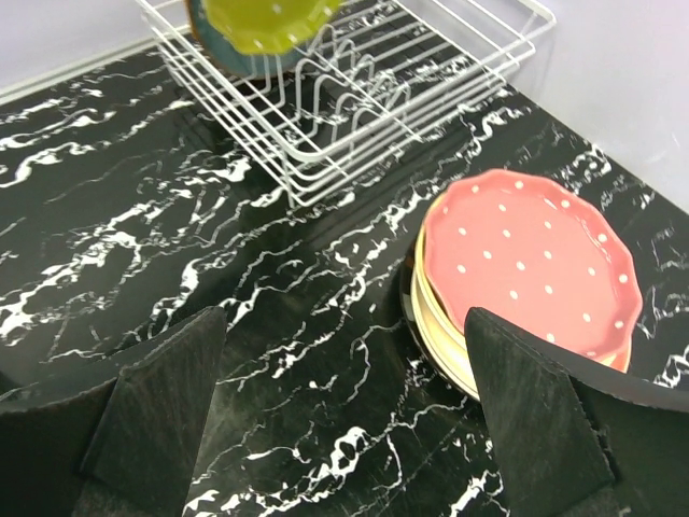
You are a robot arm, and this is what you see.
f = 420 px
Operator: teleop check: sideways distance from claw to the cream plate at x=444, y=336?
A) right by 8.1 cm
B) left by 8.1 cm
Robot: A)
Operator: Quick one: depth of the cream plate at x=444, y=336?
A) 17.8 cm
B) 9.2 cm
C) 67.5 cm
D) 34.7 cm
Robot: D)
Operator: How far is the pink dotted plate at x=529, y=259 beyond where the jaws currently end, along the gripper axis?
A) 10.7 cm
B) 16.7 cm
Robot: B)
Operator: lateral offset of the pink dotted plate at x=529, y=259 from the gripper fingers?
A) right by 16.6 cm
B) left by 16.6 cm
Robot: A)
